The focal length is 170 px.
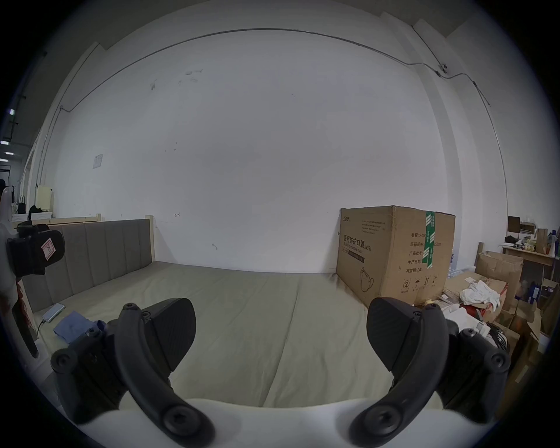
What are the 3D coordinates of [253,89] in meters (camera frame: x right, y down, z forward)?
(-0.227, -1.152, 1.098)

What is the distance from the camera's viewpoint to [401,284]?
1.969 ft

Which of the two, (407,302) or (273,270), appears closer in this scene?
(407,302)

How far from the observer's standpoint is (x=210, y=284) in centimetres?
86.8

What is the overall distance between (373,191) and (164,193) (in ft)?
5.52

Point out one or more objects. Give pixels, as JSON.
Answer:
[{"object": "cable", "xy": [40, 325]}, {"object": "blue shirt", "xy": [71, 325]}]

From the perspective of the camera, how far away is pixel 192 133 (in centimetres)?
110.7

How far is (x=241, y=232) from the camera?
3.830 feet

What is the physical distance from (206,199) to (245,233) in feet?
1.30

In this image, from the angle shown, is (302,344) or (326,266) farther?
(326,266)

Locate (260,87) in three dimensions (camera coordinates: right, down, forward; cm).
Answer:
(-17.0, -117.4, 109.8)

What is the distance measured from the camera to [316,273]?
1.19 metres

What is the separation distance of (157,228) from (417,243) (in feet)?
5.73

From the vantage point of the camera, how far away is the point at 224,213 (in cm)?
115.6

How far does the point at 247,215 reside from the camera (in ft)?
3.81

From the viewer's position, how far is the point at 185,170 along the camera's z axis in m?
1.12

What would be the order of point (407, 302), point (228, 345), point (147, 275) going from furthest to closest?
point (147, 275) > point (407, 302) > point (228, 345)

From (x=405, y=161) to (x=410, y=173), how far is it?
0.403 feet
